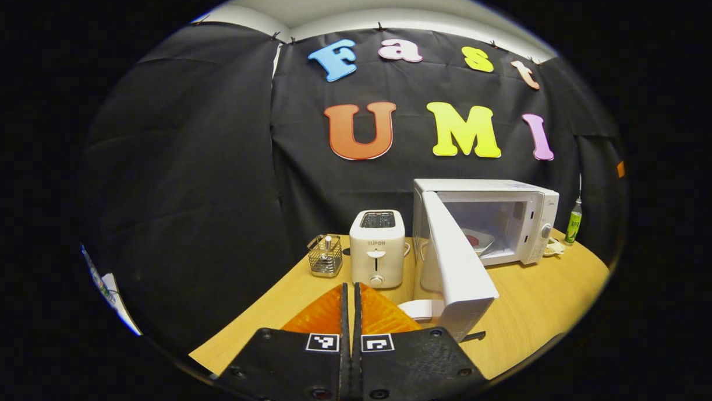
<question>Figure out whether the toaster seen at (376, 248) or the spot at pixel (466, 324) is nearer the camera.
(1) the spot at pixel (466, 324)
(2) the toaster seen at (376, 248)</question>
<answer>1</answer>
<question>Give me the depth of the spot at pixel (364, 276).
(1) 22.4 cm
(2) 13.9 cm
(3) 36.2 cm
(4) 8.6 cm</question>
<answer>3</answer>
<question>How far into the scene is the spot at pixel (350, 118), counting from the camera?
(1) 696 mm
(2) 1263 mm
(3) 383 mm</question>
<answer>1</answer>
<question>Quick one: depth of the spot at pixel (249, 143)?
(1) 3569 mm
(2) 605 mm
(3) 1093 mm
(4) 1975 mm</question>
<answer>2</answer>
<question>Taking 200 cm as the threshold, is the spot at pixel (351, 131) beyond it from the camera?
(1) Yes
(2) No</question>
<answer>2</answer>
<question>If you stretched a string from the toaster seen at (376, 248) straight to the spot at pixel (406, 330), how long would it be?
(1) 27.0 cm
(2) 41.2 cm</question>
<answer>1</answer>
